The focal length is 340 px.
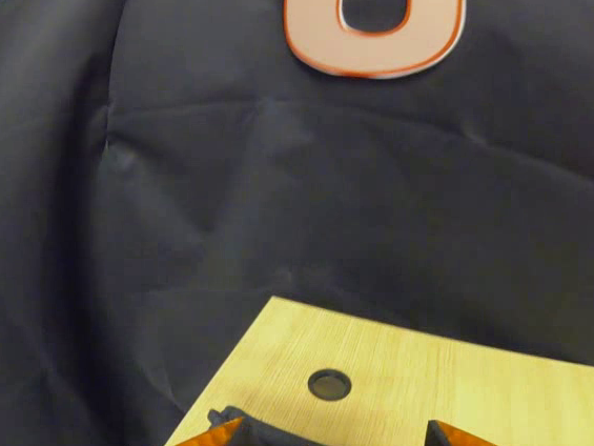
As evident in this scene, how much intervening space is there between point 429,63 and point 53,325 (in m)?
0.70

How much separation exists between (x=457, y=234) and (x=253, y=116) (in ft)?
1.12

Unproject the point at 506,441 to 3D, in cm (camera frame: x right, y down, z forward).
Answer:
(25.5, 29.4, 26.9)

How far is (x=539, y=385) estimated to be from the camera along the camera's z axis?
0.34 metres

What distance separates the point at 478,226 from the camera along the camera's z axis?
377 mm

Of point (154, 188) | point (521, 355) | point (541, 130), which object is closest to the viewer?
point (541, 130)

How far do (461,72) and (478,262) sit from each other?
279mm

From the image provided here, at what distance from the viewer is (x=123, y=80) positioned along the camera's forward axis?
0.51 meters

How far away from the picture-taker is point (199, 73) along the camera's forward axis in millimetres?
470

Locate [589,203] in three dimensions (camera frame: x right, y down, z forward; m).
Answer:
(0.333, -0.049, 0.285)

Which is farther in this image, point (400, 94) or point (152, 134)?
point (152, 134)

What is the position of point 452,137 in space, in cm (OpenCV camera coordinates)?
(17.6, -12.3, 35.8)

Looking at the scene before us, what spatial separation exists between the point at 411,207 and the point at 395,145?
3.71 inches

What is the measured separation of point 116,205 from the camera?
582 mm

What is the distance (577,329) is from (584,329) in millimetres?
11

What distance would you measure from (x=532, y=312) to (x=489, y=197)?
0.21m

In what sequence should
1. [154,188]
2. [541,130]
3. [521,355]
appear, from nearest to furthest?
[541,130] < [521,355] < [154,188]

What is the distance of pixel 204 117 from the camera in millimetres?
502

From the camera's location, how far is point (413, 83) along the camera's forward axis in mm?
358

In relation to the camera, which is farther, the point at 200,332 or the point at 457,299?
the point at 200,332

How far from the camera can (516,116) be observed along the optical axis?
0.30 meters

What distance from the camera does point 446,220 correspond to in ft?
1.31

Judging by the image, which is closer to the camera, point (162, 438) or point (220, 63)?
point (220, 63)
